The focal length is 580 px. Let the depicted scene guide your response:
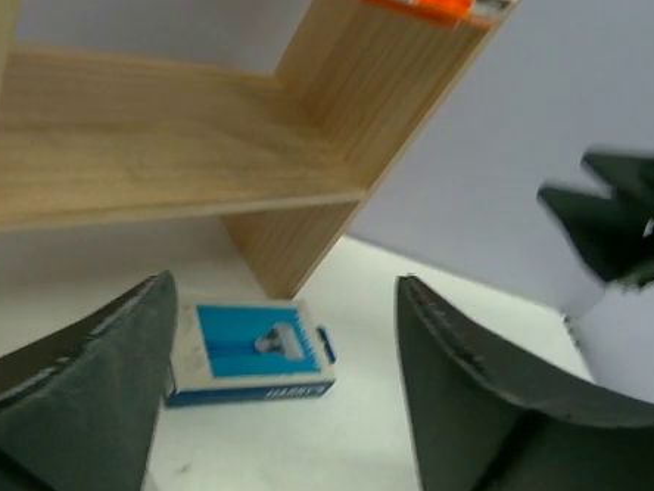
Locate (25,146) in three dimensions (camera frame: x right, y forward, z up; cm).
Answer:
(-21.4, 39.9, 7.0)

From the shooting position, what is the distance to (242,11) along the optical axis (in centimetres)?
67.1

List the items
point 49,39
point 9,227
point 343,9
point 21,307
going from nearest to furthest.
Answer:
point 9,227, point 21,307, point 343,9, point 49,39

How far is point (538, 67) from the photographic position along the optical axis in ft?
2.44

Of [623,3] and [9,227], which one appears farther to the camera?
[623,3]

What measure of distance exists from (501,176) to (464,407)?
0.83 meters

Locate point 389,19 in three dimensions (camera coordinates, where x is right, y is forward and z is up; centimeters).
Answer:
(6.1, 55.6, 22.0)

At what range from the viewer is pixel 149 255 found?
26.69 inches

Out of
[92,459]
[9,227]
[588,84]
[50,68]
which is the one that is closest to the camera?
[92,459]

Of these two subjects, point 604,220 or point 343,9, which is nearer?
point 604,220

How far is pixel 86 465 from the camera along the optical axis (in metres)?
0.09

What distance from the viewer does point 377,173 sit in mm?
591

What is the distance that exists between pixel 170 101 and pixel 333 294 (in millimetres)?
373

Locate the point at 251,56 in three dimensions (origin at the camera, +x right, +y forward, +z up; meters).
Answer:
(-0.095, 0.713, 0.236)

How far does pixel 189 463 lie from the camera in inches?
21.14

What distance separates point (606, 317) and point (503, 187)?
1.263 ft

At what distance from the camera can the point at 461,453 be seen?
0.287 feet

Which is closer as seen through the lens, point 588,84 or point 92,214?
point 92,214

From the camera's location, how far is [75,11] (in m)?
0.65

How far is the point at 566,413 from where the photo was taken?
0.06 metres

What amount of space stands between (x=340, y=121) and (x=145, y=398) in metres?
0.53

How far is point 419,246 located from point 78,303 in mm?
550

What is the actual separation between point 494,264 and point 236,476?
61.2 cm
